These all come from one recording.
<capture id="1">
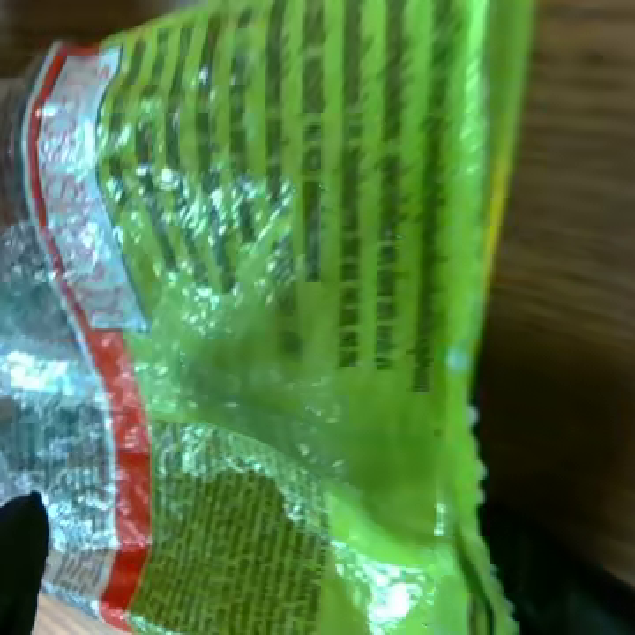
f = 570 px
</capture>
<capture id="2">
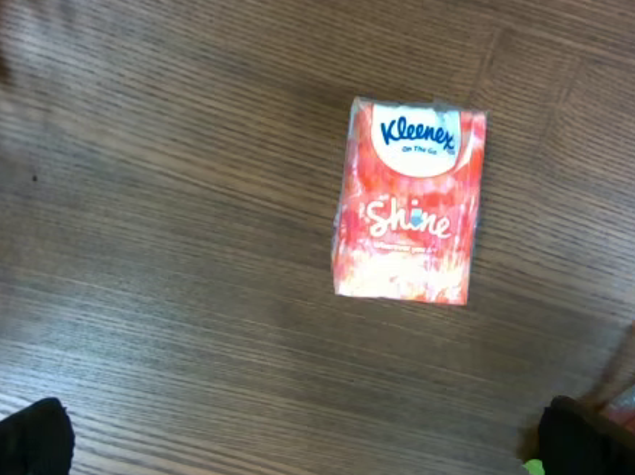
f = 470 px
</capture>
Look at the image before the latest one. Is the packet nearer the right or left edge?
left

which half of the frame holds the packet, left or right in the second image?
right

